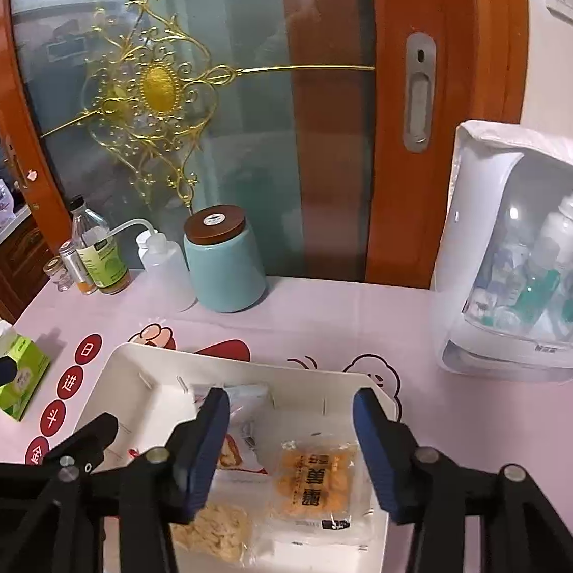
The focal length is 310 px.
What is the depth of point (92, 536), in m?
0.050
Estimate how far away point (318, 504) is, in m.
0.240
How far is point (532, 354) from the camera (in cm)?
26.7
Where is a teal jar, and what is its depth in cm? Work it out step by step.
Pixel: (228, 279)
Opposite edges: (209, 207), (237, 311)
Span in pixels = √((237 - 209)² + (311 - 207)²) = 108 px
True span ≈ 15.8 cm
Depth = focal length · true span / span in pixels = 310 · 15.8 / 108 = 45.4 cm
